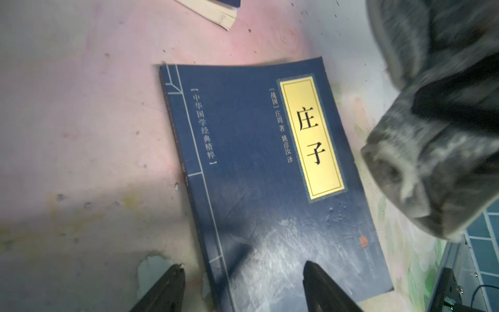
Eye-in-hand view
Facing the lens head-on, would the grey cloth near (432, 159) be off to your right or left?
Answer: Left.
Suppose the planner flips the frame vertically. Which side, left or right, holds the grey cloth near (432, 159)?
Answer: Right.
